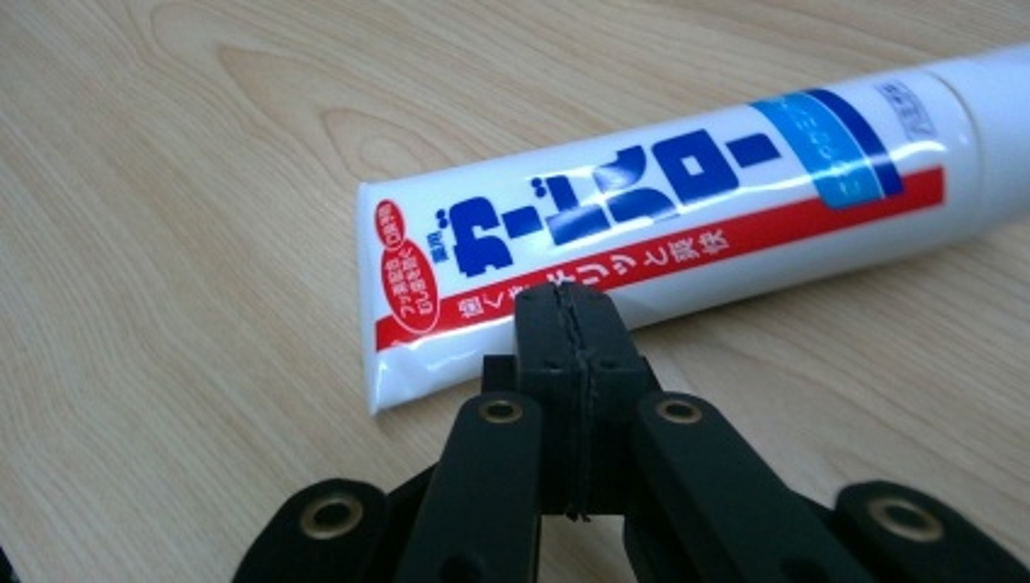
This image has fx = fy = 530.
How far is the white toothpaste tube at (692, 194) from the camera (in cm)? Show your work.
True size ≈ 4.1 cm
Opposite edges: (677, 123), (716, 303)
Size in pixels = √((716 - 677)² + (303 - 123)²) = 184 px
Distance from the camera = focal length · true size / size in pixels = 530 · 4.1 / 184 = 11.8 cm
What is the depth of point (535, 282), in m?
0.106
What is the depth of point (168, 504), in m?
0.120
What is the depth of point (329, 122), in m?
0.166
